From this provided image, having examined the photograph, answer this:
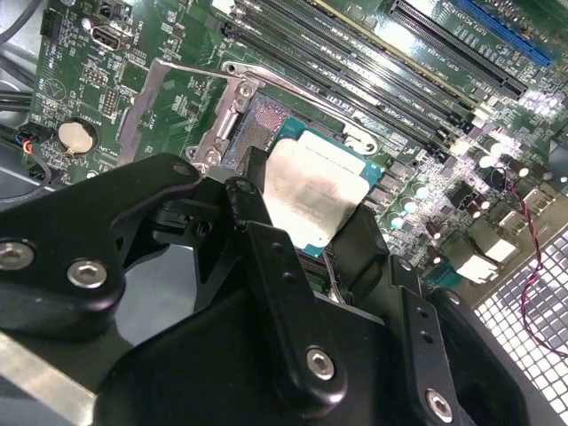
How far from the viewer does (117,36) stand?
0.596 ft

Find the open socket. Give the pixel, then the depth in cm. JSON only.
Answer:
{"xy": [257, 124], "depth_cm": 20.9}

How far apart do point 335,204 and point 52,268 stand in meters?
0.112

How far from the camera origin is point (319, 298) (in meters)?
0.092

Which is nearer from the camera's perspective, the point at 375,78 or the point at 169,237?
the point at 169,237

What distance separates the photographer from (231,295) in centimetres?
8.0

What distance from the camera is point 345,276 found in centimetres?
14.2

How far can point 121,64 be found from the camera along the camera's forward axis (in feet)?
0.641

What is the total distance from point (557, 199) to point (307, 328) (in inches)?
8.78

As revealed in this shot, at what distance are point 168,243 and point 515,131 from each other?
8.47 inches

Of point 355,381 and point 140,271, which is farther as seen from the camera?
point 140,271

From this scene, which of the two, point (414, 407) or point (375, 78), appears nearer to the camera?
point (414, 407)

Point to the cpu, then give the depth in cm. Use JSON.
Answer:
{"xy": [315, 188], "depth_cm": 14.9}

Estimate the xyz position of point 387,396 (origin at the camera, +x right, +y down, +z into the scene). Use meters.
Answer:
(0.022, 0.039, 0.074)

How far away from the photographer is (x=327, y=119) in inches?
8.26

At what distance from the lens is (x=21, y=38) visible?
0.662 feet

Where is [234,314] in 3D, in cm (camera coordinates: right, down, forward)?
(-1.0, 2.2, 7.5)

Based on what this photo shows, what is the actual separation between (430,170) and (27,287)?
22.3cm

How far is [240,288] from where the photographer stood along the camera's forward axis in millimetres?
86
